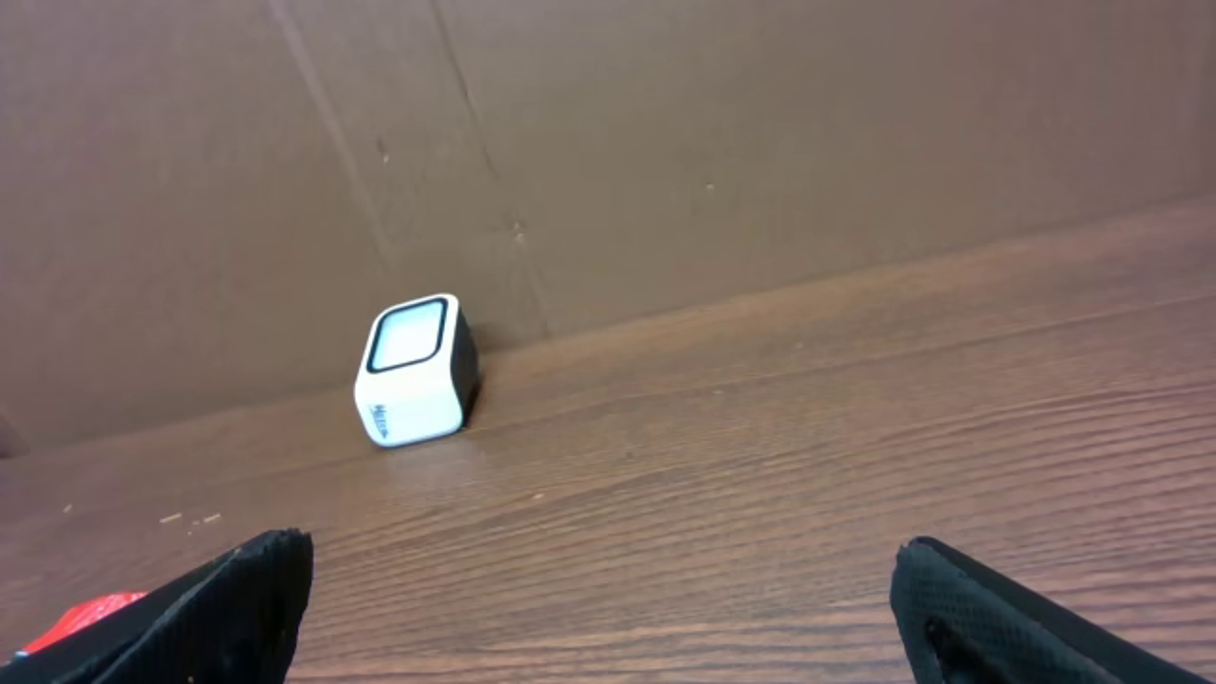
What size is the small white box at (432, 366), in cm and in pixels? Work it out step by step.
Actual size: about 11.1 cm
Opposite edges: (355, 384), (476, 357)
Apparent size = sqrt((476 - 355)^2 + (384 - 357)^2) = 124 px
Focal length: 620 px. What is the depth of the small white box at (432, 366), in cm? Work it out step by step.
Depth = focal length * actual size / apparent size = 620 * 11.1 / 124 = 55.5 cm
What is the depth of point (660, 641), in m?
0.300
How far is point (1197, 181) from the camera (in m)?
0.539
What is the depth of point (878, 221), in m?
0.582
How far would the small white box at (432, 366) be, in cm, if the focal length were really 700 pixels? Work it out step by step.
Depth = focal length * actual size / apparent size = 700 * 11.1 / 124 = 62.7 cm
